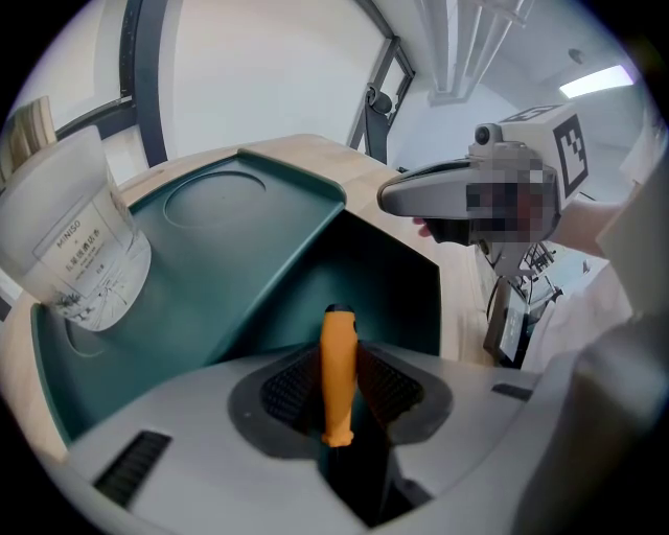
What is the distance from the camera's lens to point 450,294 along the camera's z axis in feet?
0.666

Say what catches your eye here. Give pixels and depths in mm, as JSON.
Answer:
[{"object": "screwdriver", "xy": [338, 381], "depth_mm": 101}, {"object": "open drawer", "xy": [393, 288], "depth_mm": 175}]

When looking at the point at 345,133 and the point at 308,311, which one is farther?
the point at 345,133

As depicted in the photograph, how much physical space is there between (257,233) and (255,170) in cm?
9.0

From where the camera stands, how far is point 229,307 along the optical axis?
60 millimetres

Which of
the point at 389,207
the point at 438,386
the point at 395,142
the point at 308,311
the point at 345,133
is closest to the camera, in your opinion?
the point at 438,386

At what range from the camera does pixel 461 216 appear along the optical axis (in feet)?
0.294

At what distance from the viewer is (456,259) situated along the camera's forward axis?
0.859 ft

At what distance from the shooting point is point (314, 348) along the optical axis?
9.9 cm

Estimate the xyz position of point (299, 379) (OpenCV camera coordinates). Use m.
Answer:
(-0.022, 0.069, 0.082)

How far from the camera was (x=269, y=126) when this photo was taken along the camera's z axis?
654 mm

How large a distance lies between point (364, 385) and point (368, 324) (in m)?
0.058

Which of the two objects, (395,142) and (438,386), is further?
(395,142)

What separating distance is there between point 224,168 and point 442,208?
7.54 inches

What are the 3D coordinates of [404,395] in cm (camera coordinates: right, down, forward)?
(3.4, 6.4, 6.1)

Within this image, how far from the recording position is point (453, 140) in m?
1.594

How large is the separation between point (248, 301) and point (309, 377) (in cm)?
7.0

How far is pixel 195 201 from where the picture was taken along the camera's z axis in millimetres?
88
